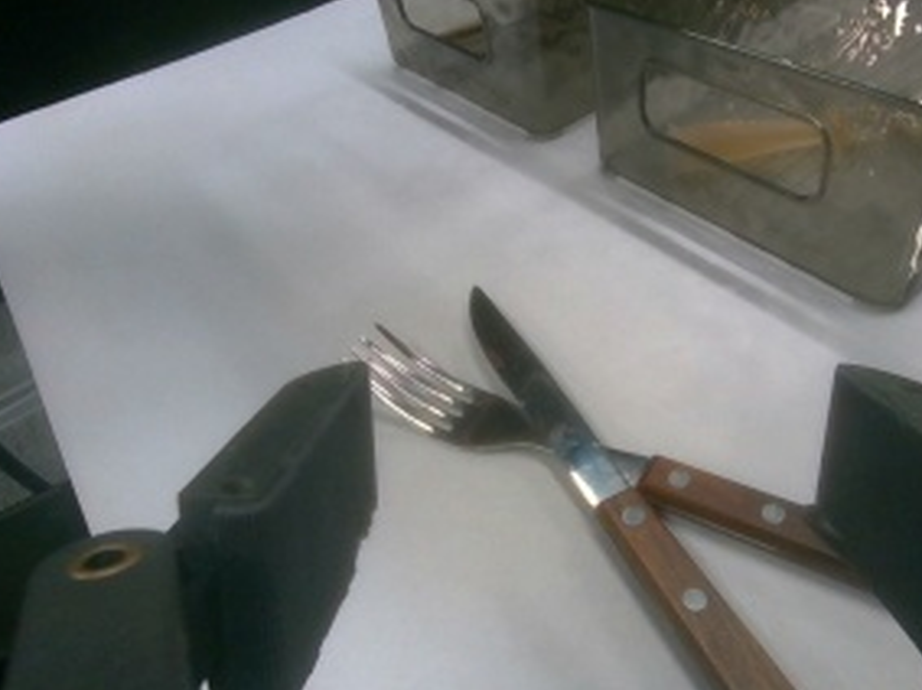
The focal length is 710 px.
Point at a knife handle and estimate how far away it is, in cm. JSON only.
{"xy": [715, 633], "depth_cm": 16.7}
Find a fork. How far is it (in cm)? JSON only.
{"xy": [454, 411], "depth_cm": 23.8}
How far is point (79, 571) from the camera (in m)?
0.062
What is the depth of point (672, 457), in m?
0.216
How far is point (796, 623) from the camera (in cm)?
17.8
